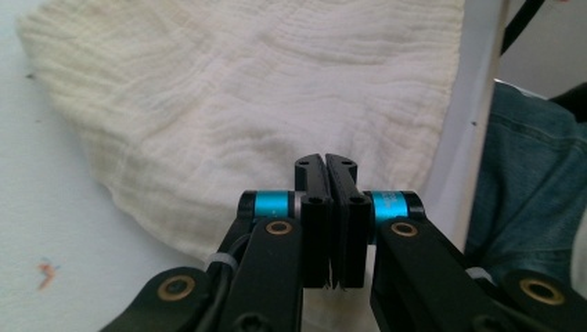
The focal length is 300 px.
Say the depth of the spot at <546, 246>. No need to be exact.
22cm.
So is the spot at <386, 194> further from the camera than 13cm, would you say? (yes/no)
No.
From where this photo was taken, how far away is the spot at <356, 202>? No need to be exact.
8cm.
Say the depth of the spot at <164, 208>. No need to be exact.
12cm.
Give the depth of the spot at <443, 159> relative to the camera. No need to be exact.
16cm.
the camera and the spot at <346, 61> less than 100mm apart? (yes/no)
No.
